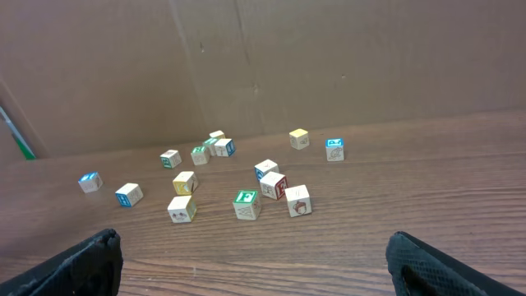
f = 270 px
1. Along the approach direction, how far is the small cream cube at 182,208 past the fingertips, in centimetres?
25.2
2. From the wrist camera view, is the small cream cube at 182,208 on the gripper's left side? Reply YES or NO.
YES
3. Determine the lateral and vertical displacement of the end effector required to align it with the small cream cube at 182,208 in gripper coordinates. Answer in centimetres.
11.9 left, 17.8 down
